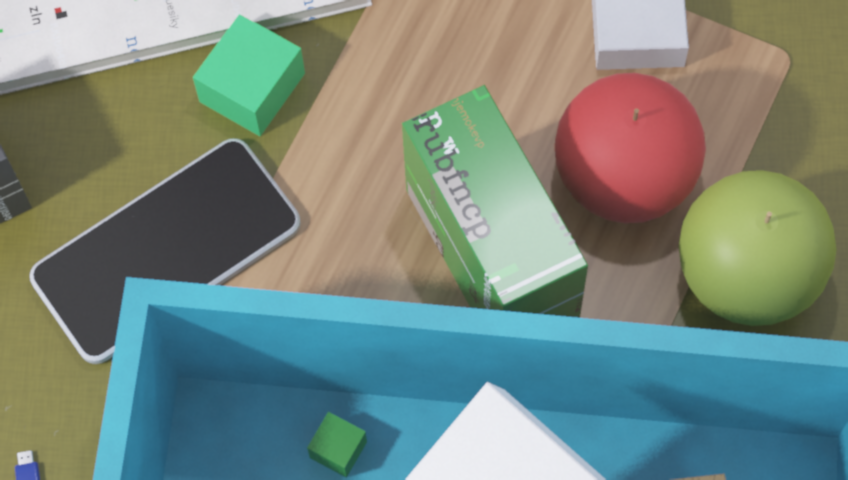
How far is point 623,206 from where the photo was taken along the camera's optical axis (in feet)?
3.619

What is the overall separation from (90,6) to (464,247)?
0.283 meters

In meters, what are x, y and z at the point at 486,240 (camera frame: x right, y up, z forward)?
(0.032, 0.000, 1.051)

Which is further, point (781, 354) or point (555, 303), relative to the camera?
point (555, 303)

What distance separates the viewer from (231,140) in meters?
1.166

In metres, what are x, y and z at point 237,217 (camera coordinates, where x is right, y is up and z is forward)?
(-0.103, 0.012, 1.148)

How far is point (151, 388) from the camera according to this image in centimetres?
104.1

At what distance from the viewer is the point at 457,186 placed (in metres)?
1.062

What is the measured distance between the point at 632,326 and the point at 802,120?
0.766ft

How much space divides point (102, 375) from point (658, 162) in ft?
1.055

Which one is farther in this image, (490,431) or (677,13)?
(677,13)

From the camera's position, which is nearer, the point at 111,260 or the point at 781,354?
the point at 781,354

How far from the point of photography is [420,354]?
3.417 ft

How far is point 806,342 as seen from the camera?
0.998m

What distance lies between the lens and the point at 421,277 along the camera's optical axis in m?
1.142

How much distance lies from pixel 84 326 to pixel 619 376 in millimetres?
296

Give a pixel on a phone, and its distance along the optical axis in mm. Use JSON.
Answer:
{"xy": [166, 242], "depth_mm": 1143}

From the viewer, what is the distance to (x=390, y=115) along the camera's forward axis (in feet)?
3.866
